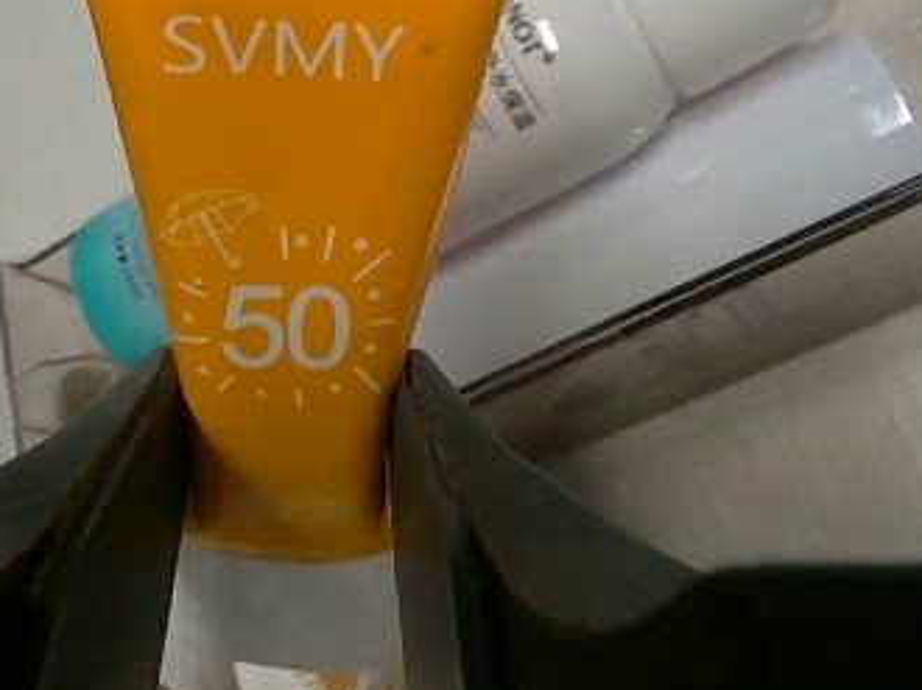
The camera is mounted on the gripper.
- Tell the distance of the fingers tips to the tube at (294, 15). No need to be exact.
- The gap from the gripper tips to the tube at (294, 15) is around 6 cm.
